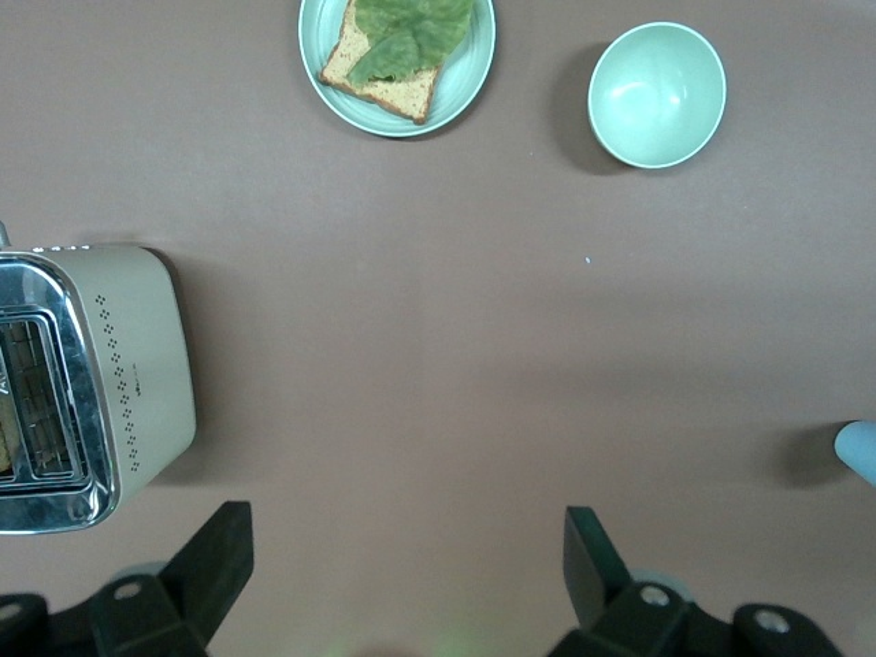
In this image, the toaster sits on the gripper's left.
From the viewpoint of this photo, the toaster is 45 cm away.
